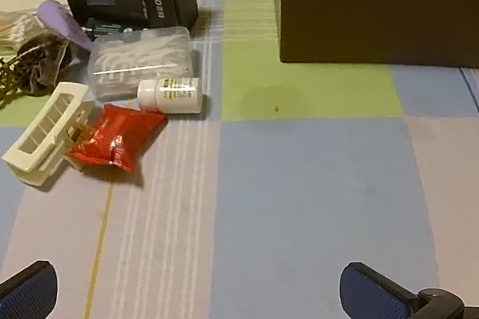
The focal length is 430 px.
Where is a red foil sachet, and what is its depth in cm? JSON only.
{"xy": [117, 137], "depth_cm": 29.9}
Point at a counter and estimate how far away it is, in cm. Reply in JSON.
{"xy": [316, 200], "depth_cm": 28.4}
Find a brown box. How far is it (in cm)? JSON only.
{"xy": [408, 15], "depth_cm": 30.4}
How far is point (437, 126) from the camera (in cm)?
30.7
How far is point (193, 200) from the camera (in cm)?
29.5
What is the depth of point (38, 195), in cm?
30.9
